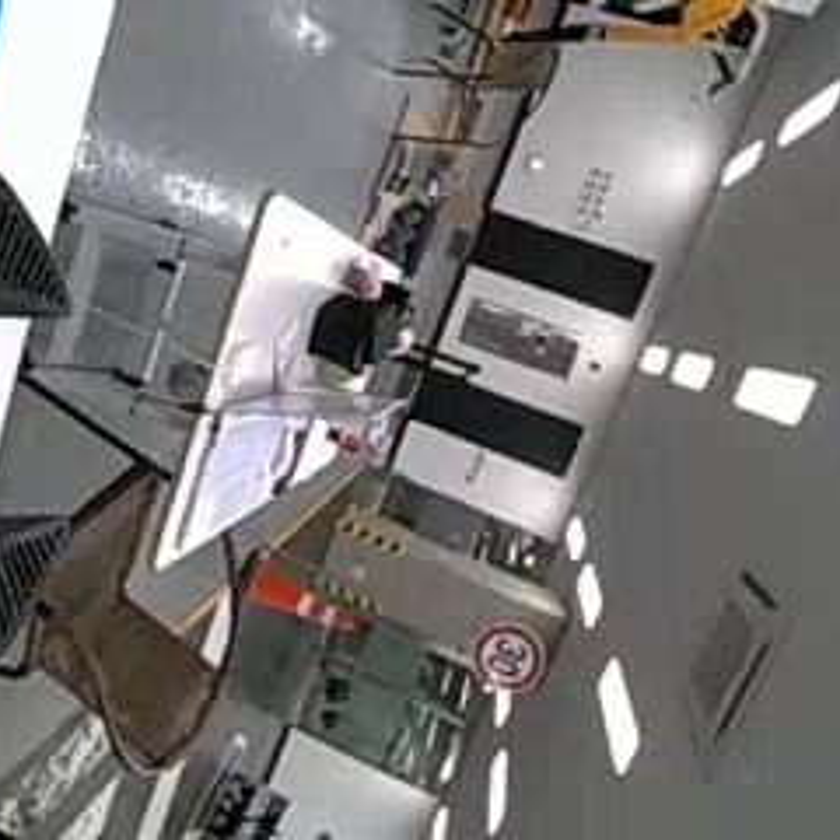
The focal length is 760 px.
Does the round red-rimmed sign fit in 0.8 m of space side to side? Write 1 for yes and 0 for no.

1

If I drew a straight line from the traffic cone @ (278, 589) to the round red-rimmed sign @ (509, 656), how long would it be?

1.58 m

